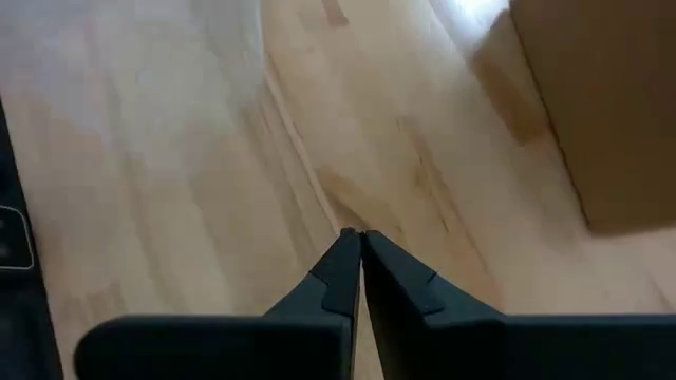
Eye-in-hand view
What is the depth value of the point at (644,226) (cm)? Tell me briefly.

Roughly 25.5 cm from the viewpoint.

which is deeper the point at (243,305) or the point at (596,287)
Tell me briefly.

The point at (596,287) is the more distant one.

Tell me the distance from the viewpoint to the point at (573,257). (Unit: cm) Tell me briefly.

About 26.8 cm.

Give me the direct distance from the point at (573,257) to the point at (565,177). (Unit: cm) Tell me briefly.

Around 6.7 cm.

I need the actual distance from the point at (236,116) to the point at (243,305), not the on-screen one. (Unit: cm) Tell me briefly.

The distance is about 13.5 cm.

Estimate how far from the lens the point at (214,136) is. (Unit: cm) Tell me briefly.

I'd estimate 24.8 cm.

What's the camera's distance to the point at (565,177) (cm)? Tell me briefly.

Somewhere near 28.9 cm.

